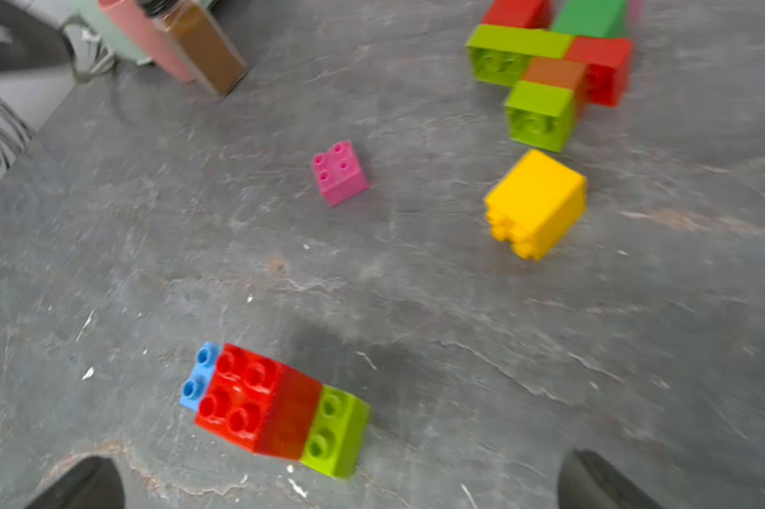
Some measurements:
**Give the lateral move that would center the gripper on the yellow brick seen at 533,204. Answer in millimetres. Return JSON. Count right as positive.**
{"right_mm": 99}

**my fingertips and the lime brick seen at 336,431, less than 200 mm apart? Return JSON.**
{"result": true}

**How far in front of the tool tip does the pink brick seen at 339,170 sit along the gripper's axis, ignoring sideways offset? Answer in millimetres. Return JSON.**
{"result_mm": 237}

**What's the distance from the claw tips to the square red brick seen at 240,395? Answer in millimetres. Return JSON.**
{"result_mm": 97}

